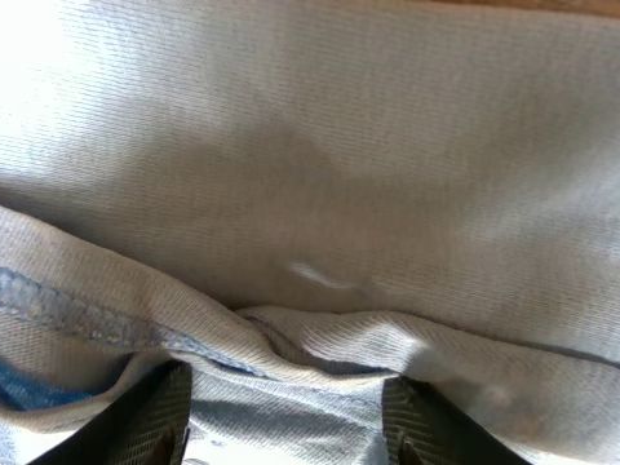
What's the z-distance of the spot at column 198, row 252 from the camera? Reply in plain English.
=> It's 93 millimetres away.
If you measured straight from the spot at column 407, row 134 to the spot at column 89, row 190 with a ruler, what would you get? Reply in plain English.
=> 68 millimetres
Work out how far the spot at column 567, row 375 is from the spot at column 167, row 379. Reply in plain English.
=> 81 millimetres
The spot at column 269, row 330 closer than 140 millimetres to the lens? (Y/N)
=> Y
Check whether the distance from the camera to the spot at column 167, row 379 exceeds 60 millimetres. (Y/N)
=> Y
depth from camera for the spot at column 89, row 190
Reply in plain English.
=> The depth is 91 millimetres.
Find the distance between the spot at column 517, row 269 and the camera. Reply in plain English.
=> The camera is 85 millimetres from the spot at column 517, row 269.
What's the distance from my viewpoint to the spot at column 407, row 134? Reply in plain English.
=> 75 millimetres or so.
